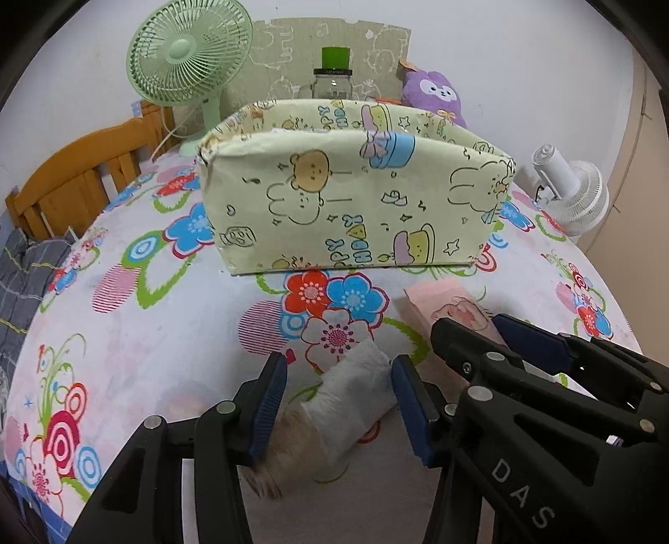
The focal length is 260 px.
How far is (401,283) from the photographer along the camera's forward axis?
0.582ft

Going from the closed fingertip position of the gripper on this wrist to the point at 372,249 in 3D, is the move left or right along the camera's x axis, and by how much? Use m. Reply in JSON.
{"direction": "right", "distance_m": 0.023}

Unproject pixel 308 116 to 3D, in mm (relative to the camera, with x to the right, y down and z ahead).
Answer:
(-28, -174, 210)

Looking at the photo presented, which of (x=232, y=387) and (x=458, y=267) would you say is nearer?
(x=232, y=387)

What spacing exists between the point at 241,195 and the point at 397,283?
117 mm

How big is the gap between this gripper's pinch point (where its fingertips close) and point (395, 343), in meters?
0.04

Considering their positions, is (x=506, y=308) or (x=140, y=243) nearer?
(x=506, y=308)

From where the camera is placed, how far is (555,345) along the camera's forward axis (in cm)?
8.8

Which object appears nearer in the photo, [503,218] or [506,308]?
[506,308]

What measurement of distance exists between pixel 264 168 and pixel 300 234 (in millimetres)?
47

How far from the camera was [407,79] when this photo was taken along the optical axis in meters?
0.41

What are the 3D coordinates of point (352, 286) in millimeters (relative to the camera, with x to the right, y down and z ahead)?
(11, -4, 174)

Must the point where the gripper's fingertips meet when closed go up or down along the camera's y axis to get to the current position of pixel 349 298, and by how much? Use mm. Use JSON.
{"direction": "up", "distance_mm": 31}

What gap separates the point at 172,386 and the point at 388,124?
11.49 inches

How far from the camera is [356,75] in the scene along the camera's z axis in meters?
0.43

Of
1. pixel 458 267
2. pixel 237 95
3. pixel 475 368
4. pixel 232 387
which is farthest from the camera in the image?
pixel 237 95

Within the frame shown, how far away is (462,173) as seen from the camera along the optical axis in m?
0.12

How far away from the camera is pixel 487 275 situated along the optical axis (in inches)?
7.48

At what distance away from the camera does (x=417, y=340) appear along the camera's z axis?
0.15 meters

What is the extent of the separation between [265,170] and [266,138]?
17mm

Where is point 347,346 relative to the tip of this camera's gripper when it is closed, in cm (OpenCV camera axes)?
(0.6, -0.4, 1.4)

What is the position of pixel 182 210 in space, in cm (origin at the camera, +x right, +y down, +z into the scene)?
(-17.2, -9.1, 23.8)

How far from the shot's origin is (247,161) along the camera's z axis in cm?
10.6

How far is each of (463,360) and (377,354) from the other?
4.3cm

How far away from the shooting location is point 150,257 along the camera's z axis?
188 mm

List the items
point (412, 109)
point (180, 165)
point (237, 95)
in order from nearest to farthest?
point (412, 109) → point (180, 165) → point (237, 95)
